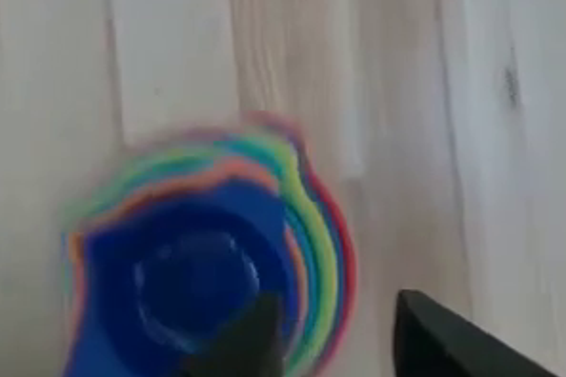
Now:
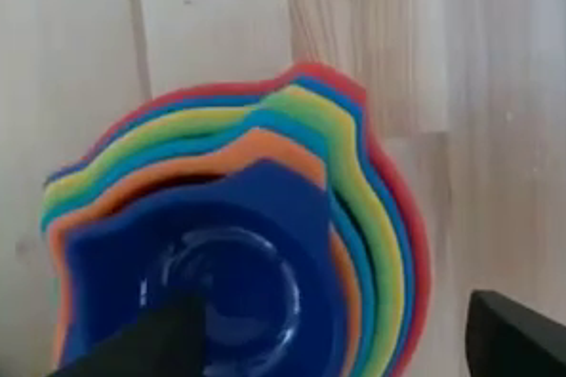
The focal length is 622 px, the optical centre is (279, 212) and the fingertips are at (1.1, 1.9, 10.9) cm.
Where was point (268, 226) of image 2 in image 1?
[238, 222]
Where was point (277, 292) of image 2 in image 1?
[241, 280]
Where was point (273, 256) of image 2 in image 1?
[235, 251]
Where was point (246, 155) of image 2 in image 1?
[222, 174]
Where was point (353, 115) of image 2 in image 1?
[296, 149]
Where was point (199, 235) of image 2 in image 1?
[185, 236]
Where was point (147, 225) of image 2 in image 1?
[147, 228]
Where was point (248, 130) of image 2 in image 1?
[223, 158]
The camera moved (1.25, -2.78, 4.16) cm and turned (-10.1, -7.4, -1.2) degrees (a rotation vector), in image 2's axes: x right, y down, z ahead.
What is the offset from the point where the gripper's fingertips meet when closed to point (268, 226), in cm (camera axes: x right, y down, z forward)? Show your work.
Match in image 1: (238, 222)
Lens distortion: small
With the camera's turn undone = (238, 222) rotated by (10.1, 7.4, 1.2) degrees = (320, 111)
Disparity in y = 111 - 226 = -115 px
Pixels from centre = 111 - 212 = -101 px
Depth = (focal length * move down - pixels from centre * move ahead) / disparity = (622 * (-2.78) - (-101) * 4.16) / (-115) = (-1729.16 - (-420.16)) / (-115) = -1309 / (-115) = 11.4 cm
Right of the camera = (x - centre x) * depth / focal length = (268 - 279) * 11.4 / 622 = -0.2 cm
Down from the camera = (y - centre y) * depth / focal length = (226 - 212) * 11.4 / 622 = 0.3 cm
Offset = (right, down, depth) - fingertips = (-0.2, 0.3, 11.4) - (1.1, 1.9, 10.9) = (-1.3, -1.6, 0.5) cm
Would closing now pinch that exact spot? maybe
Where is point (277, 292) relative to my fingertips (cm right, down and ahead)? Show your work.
Match in image 1: (241, 280)
Lens distortion: small
With the camera's turn undone = (241, 280) rotated by (10.1, 7.4, 1.2) degrees = (321, 170)
Disparity in y = 170 - 292 = -122 px
Pixels from centre = 170 - 212 = -42 px
Depth = (focal length * move down - pixels from centre * move ahead) / disparity = (622 * (-2.78) - (-42) * 4.16) / (-122) = (-1729.16 - (-174.72)) / (-122) = -1554.44 / (-122) = 12.7 cm
Right of the camera = (x - centre x) * depth / focal length = (277 - 279) * 12.7 / 622 = 0.0 cm
Down from the camera = (y - centre y) * depth / focal length = (292 - 212) * 12.7 / 622 = 1.6 cm
Offset = (right, down, depth) - fingertips = (0.0, 1.6, 12.7) - (1.1, 1.9, 10.9) = (-1.1, -0.3, 1.8) cm
Would closing now pinch that exact spot? no
